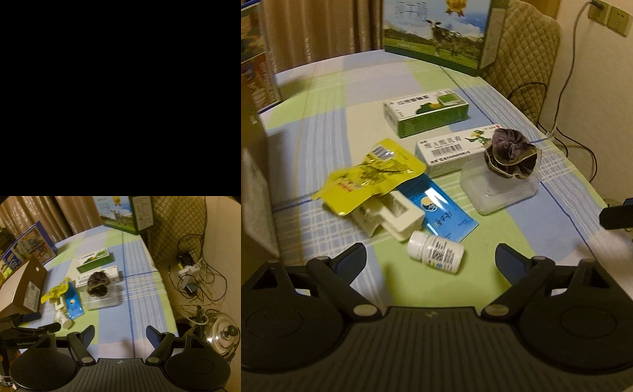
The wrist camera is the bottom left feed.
Prompt: More than 0.7 m between the camera and the surface at (80, 270)? Write 1 for yes and 0 for no.
Response: 0

Prompt: which one is more distant the surface at (33, 275) or the surface at (118, 221)
Response: surface at (118, 221)

Prompt: the depth at the tub at (102, 300)? Report lengths in m. Just the number.
Response: 0.272

Prompt: please estimate depth for the quilted chair at (176, 226)
Report lengths in m. Just the number.
Response: 0.497

Prompt: Camera distance of the surface at (91, 229)? Report lengths in m. Just the number.
Response: 0.567

